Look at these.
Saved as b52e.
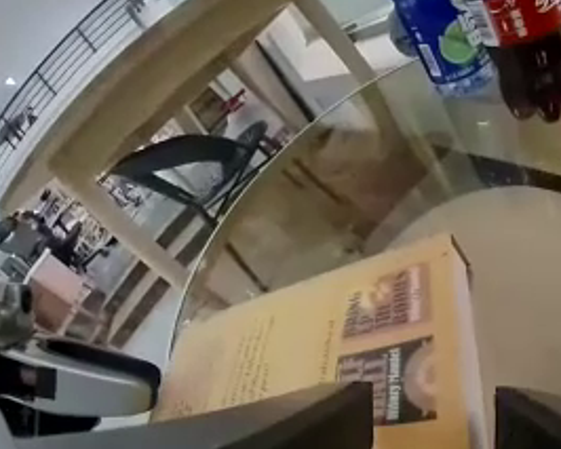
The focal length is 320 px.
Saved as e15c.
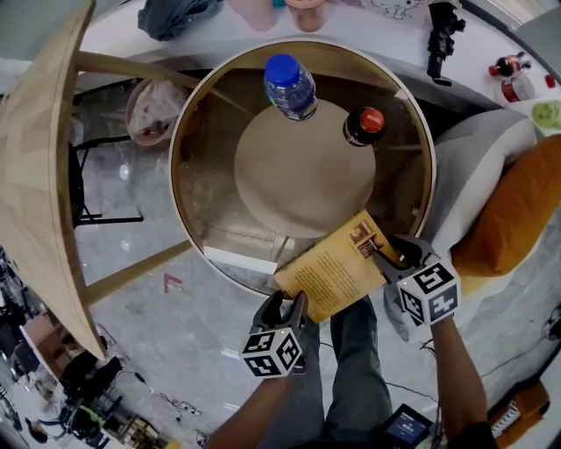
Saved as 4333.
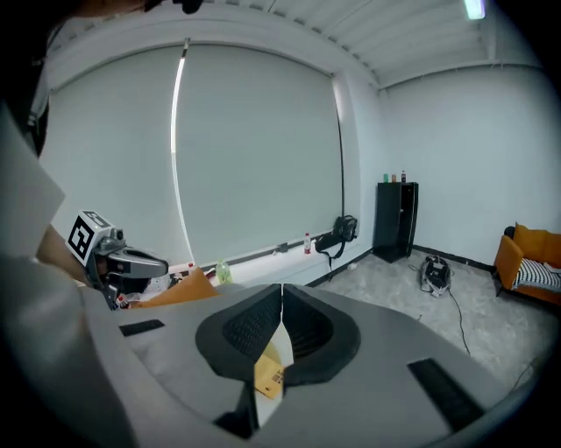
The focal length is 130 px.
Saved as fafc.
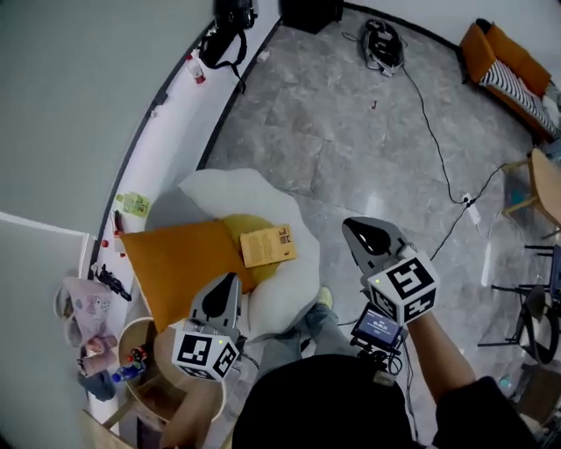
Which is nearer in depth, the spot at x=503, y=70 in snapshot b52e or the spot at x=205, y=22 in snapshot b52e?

The spot at x=503, y=70 in snapshot b52e

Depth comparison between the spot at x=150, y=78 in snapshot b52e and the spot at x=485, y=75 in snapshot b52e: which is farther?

The spot at x=150, y=78 in snapshot b52e

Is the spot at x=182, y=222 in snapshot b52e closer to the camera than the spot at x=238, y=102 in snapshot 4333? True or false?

False

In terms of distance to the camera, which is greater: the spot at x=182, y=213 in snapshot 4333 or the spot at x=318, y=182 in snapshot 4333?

The spot at x=318, y=182 in snapshot 4333

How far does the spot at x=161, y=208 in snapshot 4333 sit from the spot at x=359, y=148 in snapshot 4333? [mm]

2152 millimeters

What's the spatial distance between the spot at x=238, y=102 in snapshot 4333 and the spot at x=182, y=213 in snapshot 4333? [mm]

1164 millimeters

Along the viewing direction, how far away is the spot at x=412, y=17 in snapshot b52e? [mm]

249 millimeters

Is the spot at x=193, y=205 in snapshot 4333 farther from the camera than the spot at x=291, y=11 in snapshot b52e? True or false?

False

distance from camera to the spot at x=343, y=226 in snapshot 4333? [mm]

1459 millimeters

